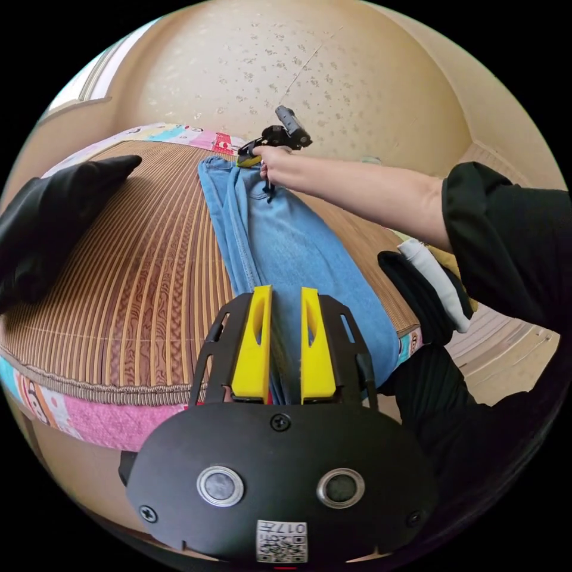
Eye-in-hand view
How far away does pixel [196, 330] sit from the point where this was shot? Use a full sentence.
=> Pixel [196, 330] lies at roughly 13.8 centimeters from the camera.
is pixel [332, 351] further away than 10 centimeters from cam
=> nope
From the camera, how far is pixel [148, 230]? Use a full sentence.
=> The distance between the camera and pixel [148, 230] comes out to 17.4 centimeters.
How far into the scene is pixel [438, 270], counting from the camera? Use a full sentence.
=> The distance between the lens and pixel [438, 270] is 41.2 centimeters.
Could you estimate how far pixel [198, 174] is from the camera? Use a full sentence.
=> Seen from the camera, pixel [198, 174] lies at a depth of 34.3 centimeters.
